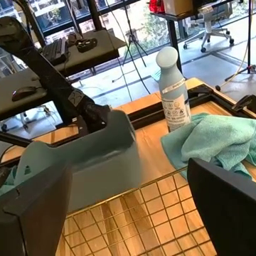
end effector to the teal cloth at (223,139) axial: 32.9cm
the teal cloth at (223,139) sideways distance from gripper: 21.5cm right
fingertip distance (the bottle at (172,89)): 41.8cm
